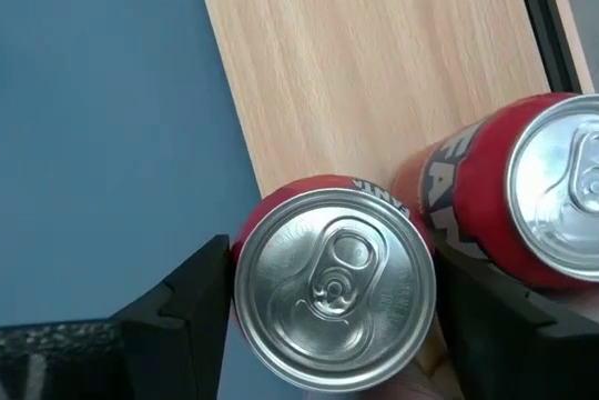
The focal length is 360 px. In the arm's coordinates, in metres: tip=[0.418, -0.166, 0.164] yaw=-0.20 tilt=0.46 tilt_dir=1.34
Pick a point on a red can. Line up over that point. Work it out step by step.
Red can: pixel (334, 291)
Where the gripper would land: (338, 263)
Offset right in the image ~ -0.003 m
Offset up in the image ~ -0.006 m
Image right, in the arm's axes = (cos(yaw), sin(yaw)) = (cos(-0.20), sin(-0.20)) = (0.980, -0.199)
Image up, in the arm's axes = (-sin(yaw), cos(yaw)) = (0.199, 0.980)
Move = offset right * image right + offset up * image up = -0.003 * (0.980, -0.199) + (-0.006) * (0.199, 0.980) = (-0.004, -0.005) m
Goal = tip + move = (0.418, -0.166) + (-0.004, -0.005) = (0.414, -0.171) m
Distance to move = sqrt((-0.004)**2 + (-0.005)**2) = 0.006 m
Lined up already (within 0.02 m)? 0.006 < 0.02, so yes
